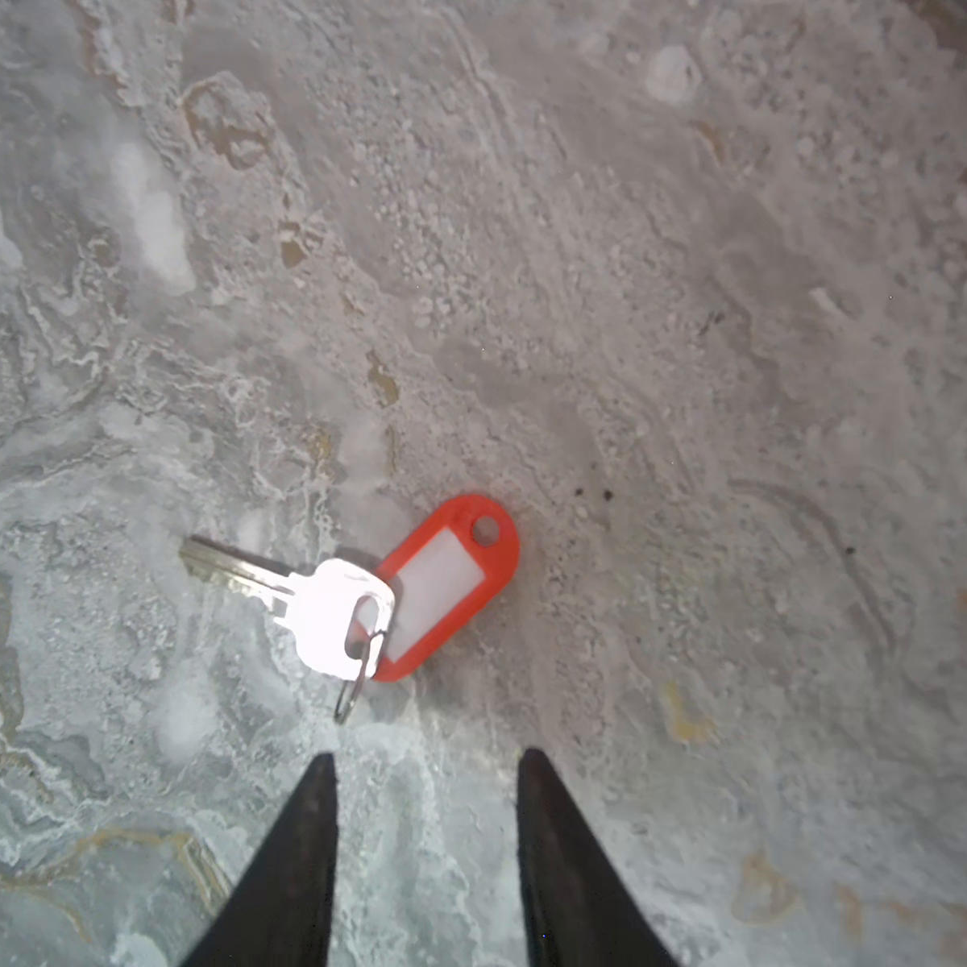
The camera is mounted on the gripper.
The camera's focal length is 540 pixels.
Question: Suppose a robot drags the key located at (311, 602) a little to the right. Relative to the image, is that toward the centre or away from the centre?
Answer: Toward the centre

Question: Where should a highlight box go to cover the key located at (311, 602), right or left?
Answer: Left

